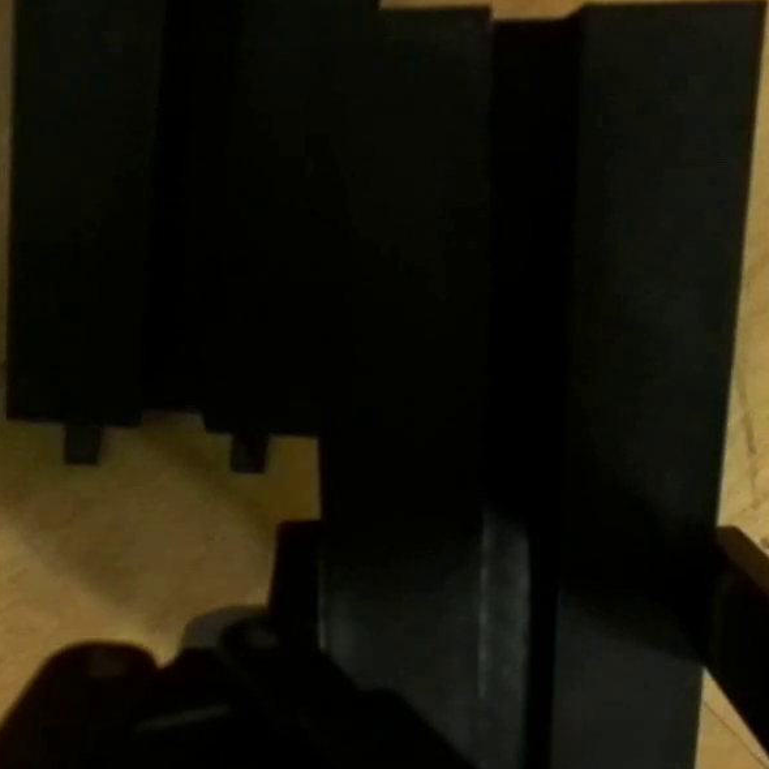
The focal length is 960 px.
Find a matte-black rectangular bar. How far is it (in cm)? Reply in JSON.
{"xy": [90, 12], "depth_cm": 16.9}
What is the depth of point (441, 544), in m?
0.145
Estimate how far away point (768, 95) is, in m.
0.210
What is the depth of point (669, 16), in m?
0.125
